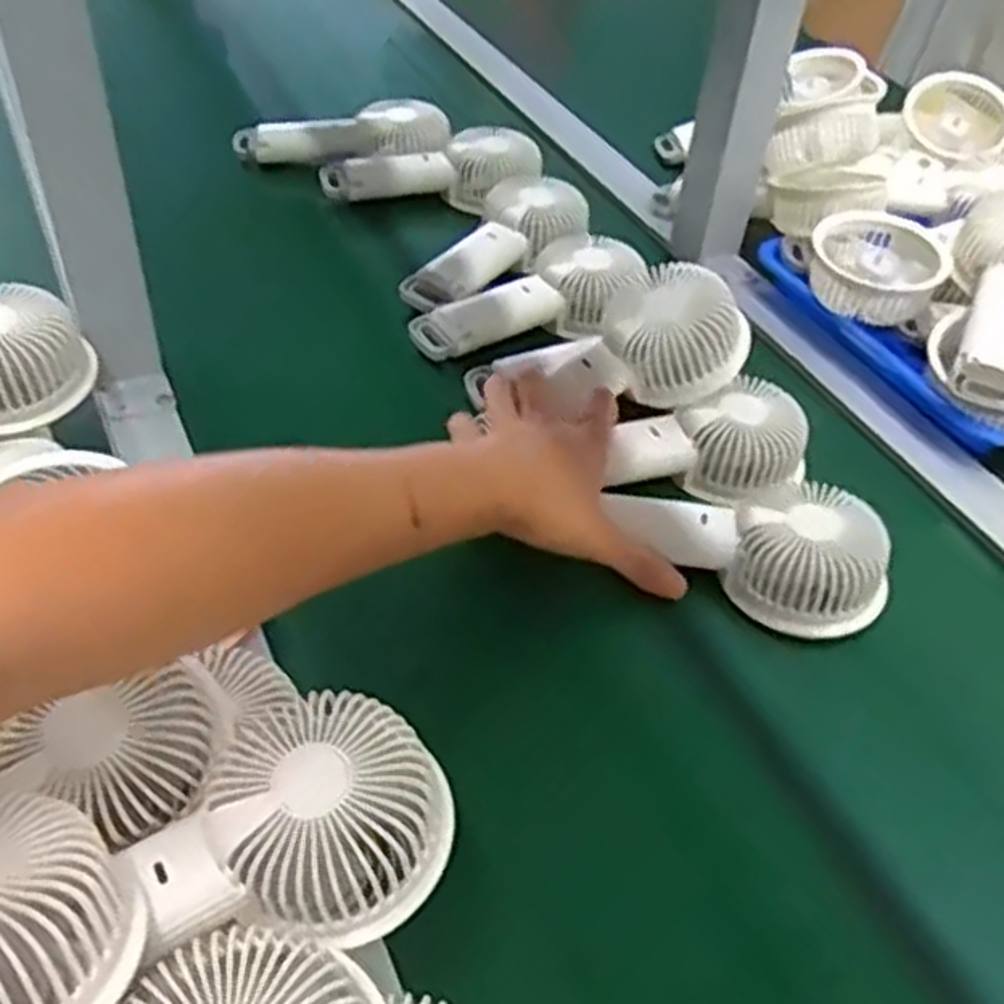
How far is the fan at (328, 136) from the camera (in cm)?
87.2
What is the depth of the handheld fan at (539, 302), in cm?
70.5
